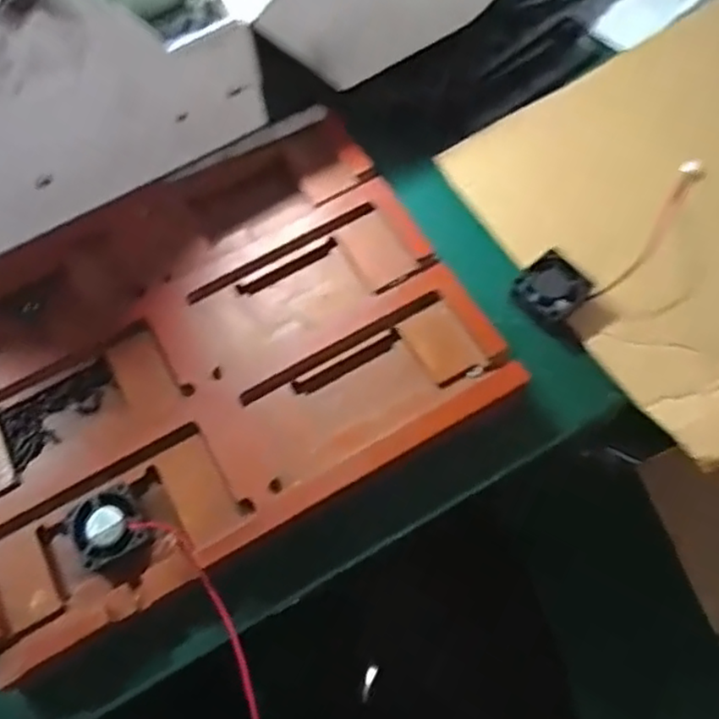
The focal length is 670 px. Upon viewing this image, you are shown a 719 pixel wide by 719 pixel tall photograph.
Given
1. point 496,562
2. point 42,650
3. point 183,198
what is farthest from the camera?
point 496,562

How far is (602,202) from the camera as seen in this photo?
501 millimetres

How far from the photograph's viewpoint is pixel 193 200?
48.7cm

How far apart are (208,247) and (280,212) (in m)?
0.06

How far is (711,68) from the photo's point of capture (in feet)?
1.68

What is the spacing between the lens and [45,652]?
1.176ft

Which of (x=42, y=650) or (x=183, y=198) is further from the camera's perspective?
(x=183, y=198)

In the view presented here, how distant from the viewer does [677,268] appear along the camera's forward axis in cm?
45.8

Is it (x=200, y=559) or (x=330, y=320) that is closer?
(x=200, y=559)

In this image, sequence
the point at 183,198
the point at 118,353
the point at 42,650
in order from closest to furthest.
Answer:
the point at 42,650 → the point at 118,353 → the point at 183,198

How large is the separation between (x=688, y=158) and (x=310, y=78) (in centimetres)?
28.1

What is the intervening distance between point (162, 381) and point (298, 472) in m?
0.11

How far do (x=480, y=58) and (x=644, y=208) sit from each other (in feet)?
0.57

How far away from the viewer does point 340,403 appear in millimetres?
422

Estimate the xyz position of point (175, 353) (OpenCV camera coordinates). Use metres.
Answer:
(-0.119, -0.004, 0.426)

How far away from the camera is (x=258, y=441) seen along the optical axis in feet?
1.33

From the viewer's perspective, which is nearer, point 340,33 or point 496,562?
point 340,33

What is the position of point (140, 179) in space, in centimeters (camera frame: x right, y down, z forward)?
(-15.9, -13.0, 47.9)

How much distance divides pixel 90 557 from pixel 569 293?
33.6 centimetres

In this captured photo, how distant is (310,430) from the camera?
0.41 metres

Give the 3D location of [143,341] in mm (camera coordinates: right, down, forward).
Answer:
(-143, -12, 436)

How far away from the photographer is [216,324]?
0.44 meters

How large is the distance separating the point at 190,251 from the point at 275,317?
0.08 metres
